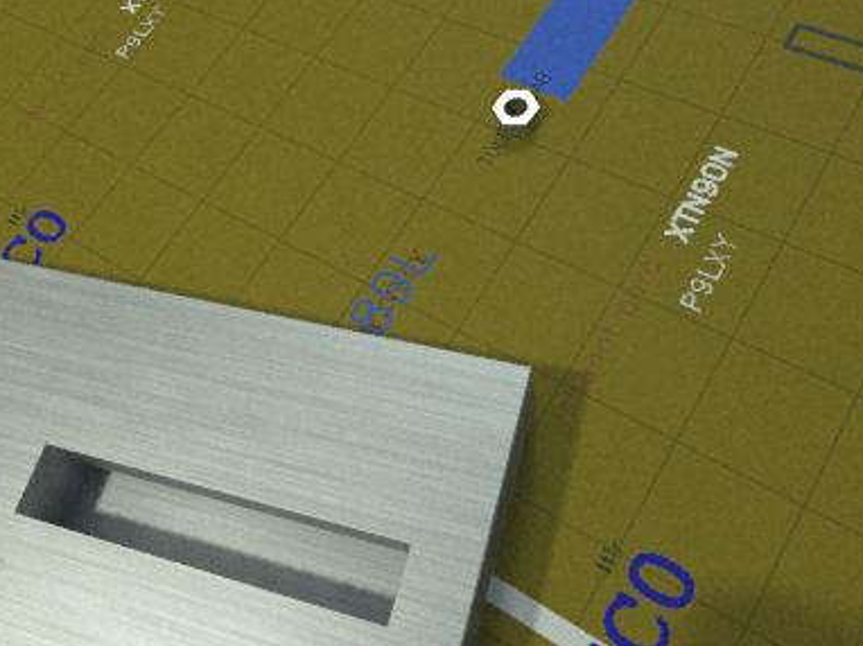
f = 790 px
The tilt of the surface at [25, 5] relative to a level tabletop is 0°.
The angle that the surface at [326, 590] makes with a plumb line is 90°.
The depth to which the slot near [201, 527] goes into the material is 22 mm.
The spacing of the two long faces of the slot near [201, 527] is 20 mm.
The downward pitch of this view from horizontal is 63°.
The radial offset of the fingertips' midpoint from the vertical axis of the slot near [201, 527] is 79 mm.
